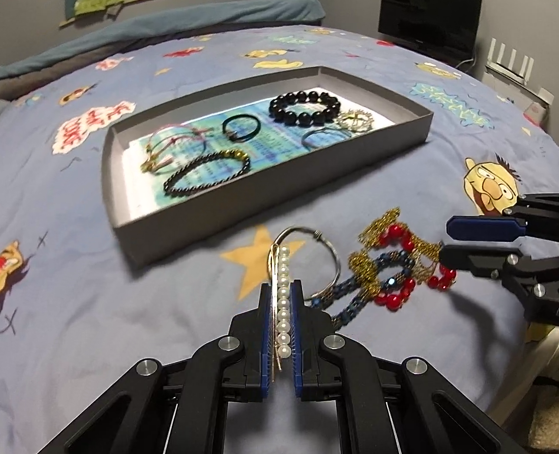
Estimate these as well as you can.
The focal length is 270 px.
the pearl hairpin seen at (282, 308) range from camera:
0.115 meters.
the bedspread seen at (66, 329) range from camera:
0.115 meters.
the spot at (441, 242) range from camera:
0.172 meters.
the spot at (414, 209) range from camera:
0.186 meters.
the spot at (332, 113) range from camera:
0.269 meters.
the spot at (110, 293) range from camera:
0.138 meters.
